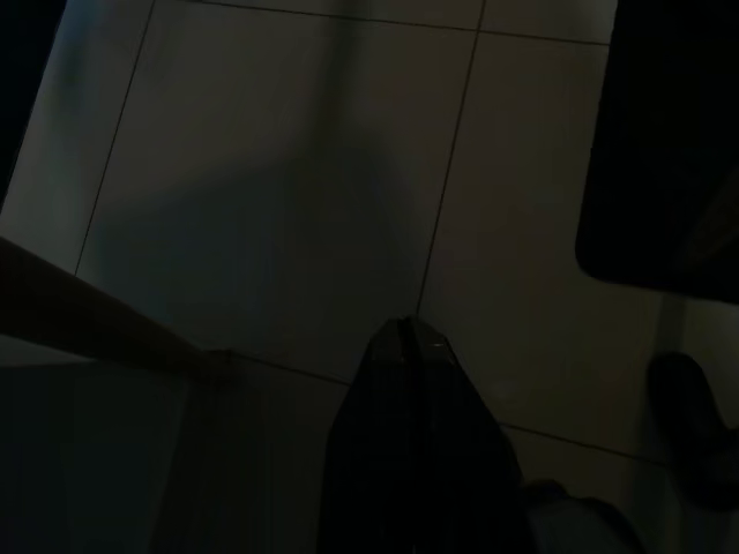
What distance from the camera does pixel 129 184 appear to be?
2.633ft

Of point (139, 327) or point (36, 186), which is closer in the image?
point (139, 327)

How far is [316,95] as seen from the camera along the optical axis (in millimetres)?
775

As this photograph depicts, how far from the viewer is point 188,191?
792mm

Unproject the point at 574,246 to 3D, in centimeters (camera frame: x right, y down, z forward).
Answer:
(28.9, -4.5, 65.2)

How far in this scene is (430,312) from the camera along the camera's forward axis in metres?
0.667

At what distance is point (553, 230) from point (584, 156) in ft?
0.393

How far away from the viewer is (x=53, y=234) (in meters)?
0.807

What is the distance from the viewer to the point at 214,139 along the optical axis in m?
0.796

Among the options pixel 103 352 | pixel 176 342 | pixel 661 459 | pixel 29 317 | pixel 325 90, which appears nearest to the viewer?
pixel 29 317

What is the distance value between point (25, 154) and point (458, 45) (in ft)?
2.568

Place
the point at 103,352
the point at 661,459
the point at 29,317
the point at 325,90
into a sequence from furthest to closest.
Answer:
the point at 325,90 > the point at 661,459 > the point at 103,352 > the point at 29,317

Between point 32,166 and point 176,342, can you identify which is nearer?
point 176,342

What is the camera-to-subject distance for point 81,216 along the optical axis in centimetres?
80.6

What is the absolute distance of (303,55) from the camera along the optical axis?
2.592 ft

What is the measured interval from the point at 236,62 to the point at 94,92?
0.269m

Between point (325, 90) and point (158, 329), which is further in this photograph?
point (325, 90)

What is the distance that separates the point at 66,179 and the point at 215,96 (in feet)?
1.002

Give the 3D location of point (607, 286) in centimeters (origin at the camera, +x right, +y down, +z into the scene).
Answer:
(32.9, 1.2, 63.7)

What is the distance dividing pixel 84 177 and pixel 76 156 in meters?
0.043

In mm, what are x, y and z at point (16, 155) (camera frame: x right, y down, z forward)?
(-644, -225, 837)

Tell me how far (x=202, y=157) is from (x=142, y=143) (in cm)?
11.5

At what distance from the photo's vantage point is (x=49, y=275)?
26.9 cm
